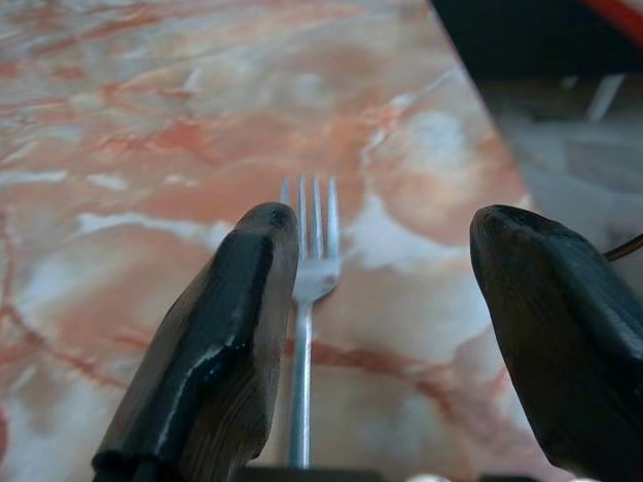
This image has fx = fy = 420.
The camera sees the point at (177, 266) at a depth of 156mm.
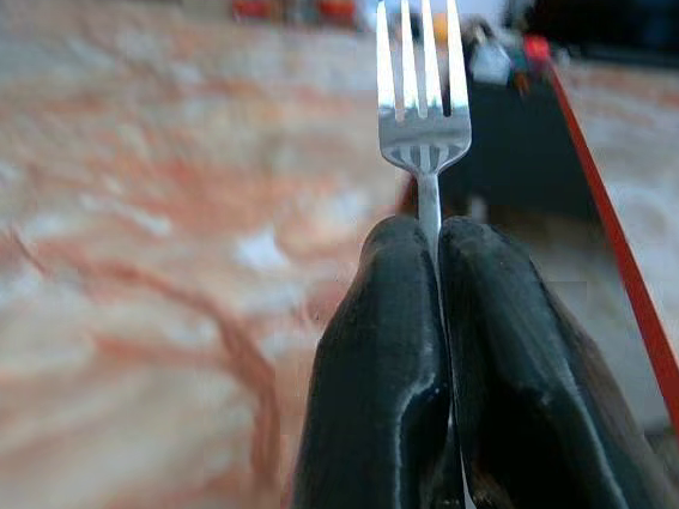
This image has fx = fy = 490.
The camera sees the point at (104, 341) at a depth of 212mm.
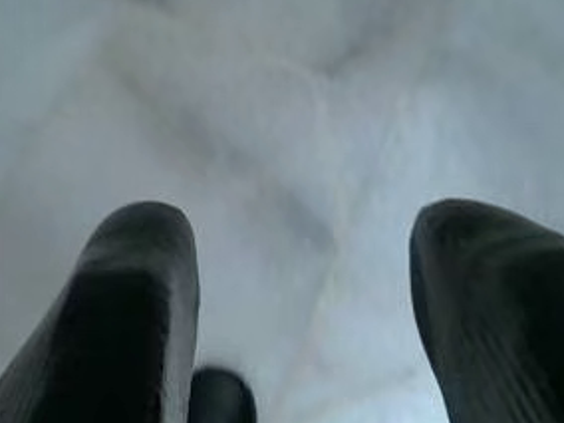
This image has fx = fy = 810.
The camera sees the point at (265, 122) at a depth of 644mm.
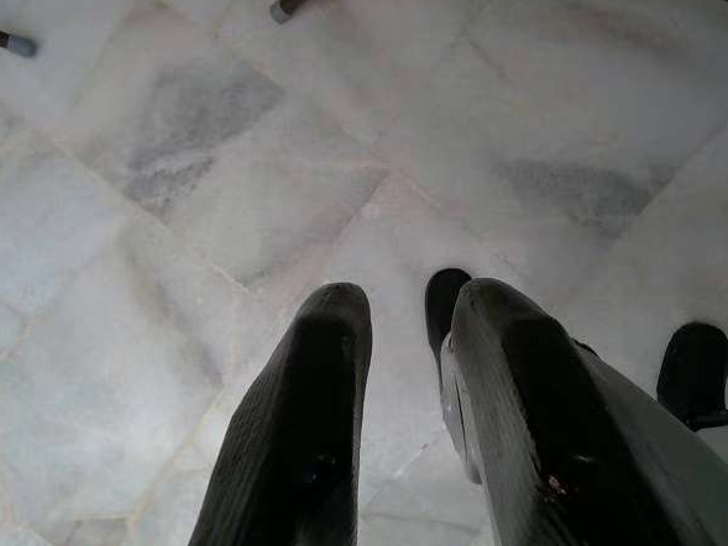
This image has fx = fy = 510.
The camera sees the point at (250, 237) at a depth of 669mm.
